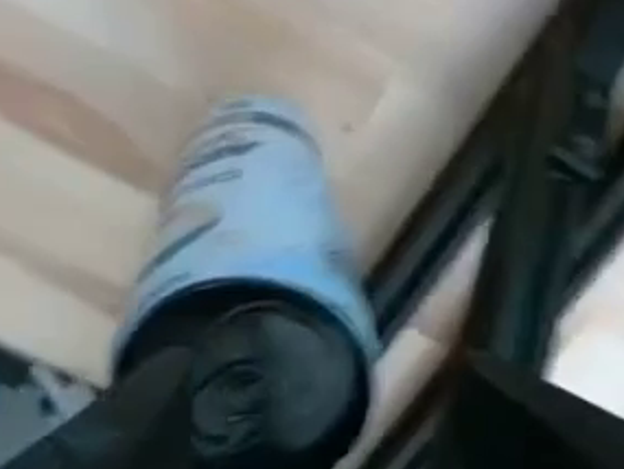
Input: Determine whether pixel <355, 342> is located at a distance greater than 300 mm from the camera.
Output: No
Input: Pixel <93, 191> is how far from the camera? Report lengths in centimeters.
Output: 29.0 cm
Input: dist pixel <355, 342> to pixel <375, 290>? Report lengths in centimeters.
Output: 15.7 cm
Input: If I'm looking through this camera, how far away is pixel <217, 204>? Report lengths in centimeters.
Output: 16.9 cm
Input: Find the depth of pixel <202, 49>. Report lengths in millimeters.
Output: 269 mm
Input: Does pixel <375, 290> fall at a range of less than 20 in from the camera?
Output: Yes
